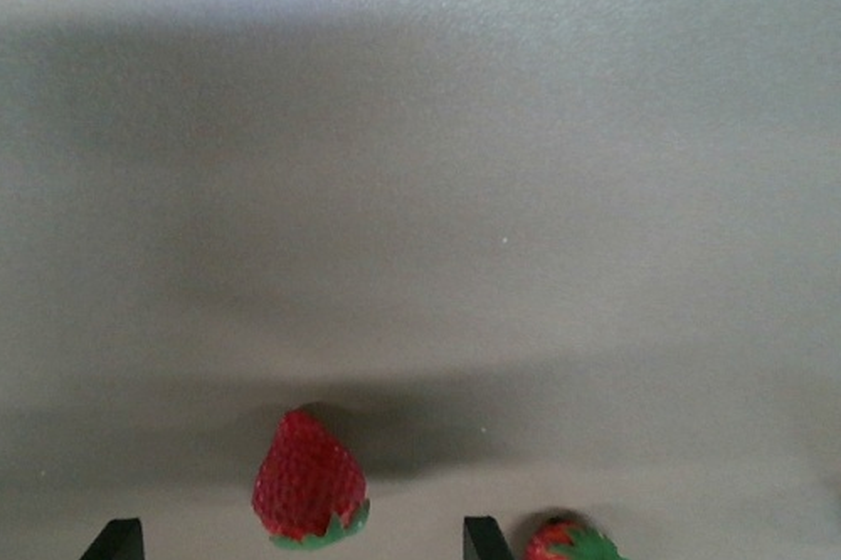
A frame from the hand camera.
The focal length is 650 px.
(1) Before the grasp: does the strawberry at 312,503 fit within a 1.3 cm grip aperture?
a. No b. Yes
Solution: a.
